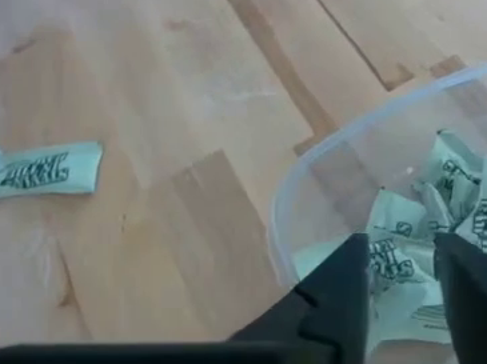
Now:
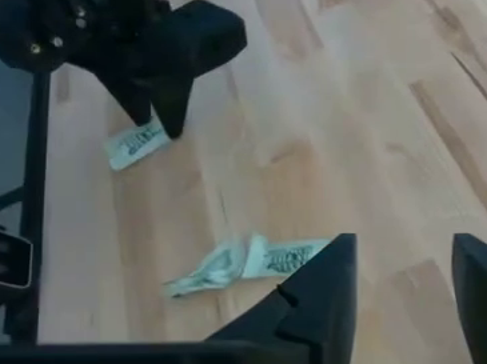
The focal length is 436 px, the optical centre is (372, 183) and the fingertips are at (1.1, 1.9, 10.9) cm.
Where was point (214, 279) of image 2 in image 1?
out of view
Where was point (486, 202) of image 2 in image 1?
[284, 77]
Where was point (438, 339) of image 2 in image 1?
[227, 241]
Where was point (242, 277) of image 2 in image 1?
out of view
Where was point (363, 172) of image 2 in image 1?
[136, 56]
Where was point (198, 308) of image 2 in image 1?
out of view
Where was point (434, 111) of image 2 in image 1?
out of view
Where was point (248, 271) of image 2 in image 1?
out of view
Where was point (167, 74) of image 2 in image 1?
out of view
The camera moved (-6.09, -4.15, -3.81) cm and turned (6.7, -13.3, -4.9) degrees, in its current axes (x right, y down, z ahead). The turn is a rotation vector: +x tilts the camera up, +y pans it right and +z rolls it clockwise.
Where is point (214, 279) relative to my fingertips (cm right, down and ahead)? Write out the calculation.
Match in image 1: out of view, so can't triangulate
Estimated depth ≈ 28.6 cm
Right of the camera = (x - centre x) × depth / focal length = (214 - 372) × 28.6 / 436 = -10.4 cm
Down from the camera = (y - centre y) × depth / focal length = (279 - 183) × 28.6 / 436 = 6.3 cm
Offset = (right, down, depth) - fingertips = (-10.4, 6.3, 28.6) - (1.1, 1.9, 10.9) = (-11.5, 4.4, 17.7) cm
Between the fingers? no
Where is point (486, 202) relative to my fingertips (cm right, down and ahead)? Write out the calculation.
Match in image 1: (284, 77)
Lens distortion: small
Corrected for the turn = (284, 77) rotated by (-6.7, 13.3, 4.9) degrees = (394, 129)
Disparity in x = 394 - 486 = -92 px
Pixels from centre = 394 - 372 = 22 px
Depth = (focal length × move right - pixels from centre × move ahead) / disparity = (436 × (-6.09) - 22 × (-3.81)) / (-92) = (-2655.24 - (-83.82)) / (-92) = -2571.42 / (-92) = 28.0 cm
Right of the camera = (x - centre x) × depth / focal length = (486 - 372) × 28.0 / 436 = 7.3 cm
Down from the camera = (y - centre y) × depth / focal length = (202 - 183) × 28.0 / 436 = 1.2 cm
Offset = (right, down, depth) - fingertips = (7.3, 1.2, 28.0) - (1.1, 1.9, 10.9) = (6.2, -0.7, 17.1) cm
Between the fingers? no
